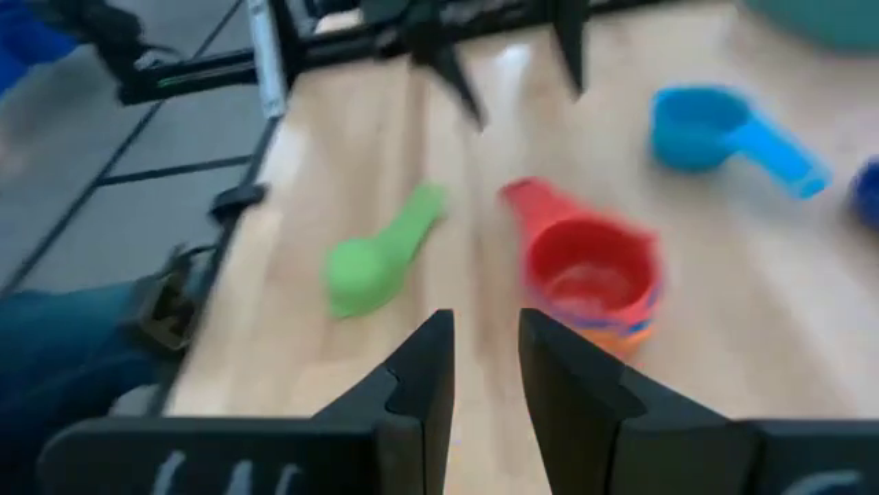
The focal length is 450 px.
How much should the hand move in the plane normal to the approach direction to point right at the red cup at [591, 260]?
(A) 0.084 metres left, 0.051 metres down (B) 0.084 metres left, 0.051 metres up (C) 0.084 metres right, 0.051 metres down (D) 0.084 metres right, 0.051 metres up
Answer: C
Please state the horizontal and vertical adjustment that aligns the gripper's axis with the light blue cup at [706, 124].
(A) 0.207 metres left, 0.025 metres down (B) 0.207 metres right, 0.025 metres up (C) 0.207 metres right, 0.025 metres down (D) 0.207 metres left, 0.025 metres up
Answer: B
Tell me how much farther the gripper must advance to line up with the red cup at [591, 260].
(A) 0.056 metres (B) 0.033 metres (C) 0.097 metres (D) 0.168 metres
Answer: D
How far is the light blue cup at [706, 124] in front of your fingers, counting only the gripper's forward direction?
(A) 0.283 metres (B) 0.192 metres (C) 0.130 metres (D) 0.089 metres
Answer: A
